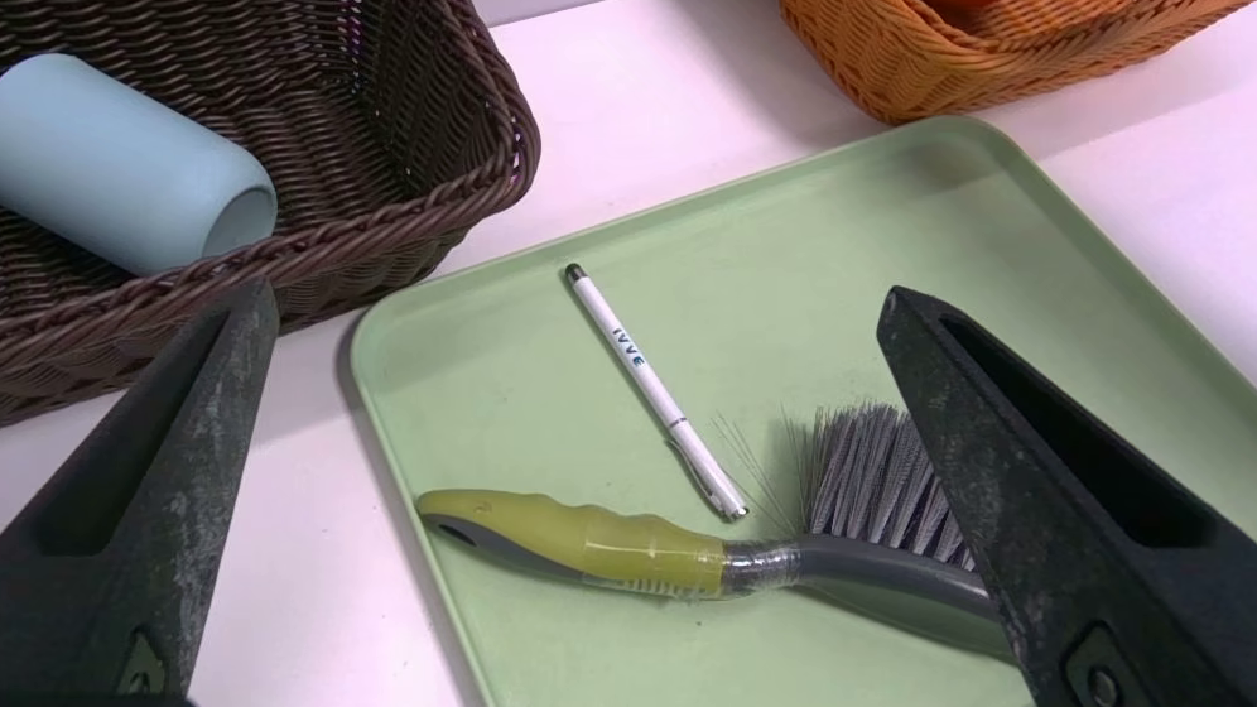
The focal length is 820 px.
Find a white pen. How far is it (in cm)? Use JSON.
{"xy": [718, 489], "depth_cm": 33.5}
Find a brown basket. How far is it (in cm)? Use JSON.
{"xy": [269, 3], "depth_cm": 39.1}
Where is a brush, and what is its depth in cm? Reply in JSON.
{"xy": [881, 558], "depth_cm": 29.1}
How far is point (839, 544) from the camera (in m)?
0.297
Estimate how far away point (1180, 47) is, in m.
0.522
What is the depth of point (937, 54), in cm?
37.7
